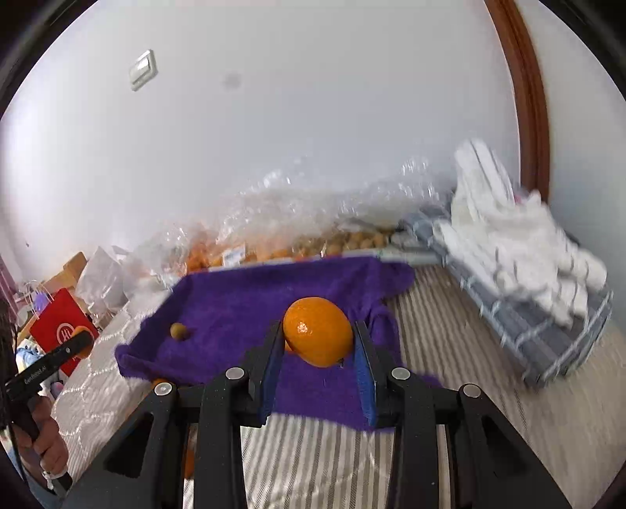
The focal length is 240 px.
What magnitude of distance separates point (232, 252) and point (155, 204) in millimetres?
301

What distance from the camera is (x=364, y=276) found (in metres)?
0.299

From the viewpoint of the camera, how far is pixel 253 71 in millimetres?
335

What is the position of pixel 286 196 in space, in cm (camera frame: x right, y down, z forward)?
(-5.6, -12.6, 42.1)

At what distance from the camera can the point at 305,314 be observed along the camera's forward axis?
0.108m

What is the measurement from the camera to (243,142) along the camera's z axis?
16.41 inches

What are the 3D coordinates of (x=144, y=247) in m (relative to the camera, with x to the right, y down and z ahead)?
(-0.385, -0.041, 0.436)

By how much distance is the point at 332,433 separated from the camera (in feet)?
0.534

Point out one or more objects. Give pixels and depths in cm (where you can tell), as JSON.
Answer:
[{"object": "red paper bag", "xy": [58, 333]}, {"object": "white cloth", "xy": [520, 239], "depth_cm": 18.2}, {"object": "folded grey checked blanket", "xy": [548, 336]}, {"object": "small greenish-brown fruit", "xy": [178, 331], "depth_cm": 28.9}]

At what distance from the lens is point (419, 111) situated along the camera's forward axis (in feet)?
1.133

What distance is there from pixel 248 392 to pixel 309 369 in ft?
0.531

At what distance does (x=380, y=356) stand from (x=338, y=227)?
330 millimetres

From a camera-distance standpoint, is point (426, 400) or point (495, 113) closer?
point (426, 400)

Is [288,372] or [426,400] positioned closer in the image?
[426,400]

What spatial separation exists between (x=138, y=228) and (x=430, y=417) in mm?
773

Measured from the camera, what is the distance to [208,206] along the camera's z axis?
50.0cm

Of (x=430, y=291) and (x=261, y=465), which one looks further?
(x=430, y=291)

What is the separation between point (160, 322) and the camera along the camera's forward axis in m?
0.311
